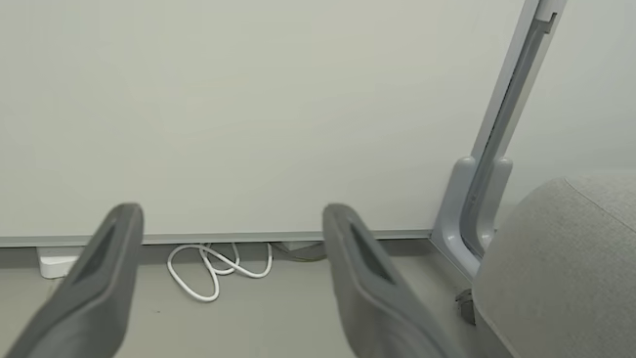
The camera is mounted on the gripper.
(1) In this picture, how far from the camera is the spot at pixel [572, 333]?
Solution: 0.568 m
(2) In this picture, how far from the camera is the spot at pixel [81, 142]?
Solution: 0.689 m
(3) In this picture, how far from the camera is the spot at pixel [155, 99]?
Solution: 0.695 m
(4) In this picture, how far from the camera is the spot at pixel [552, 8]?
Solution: 0.826 m
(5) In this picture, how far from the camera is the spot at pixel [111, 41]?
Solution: 0.636 m
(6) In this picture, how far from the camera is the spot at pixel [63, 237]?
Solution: 0.755 m
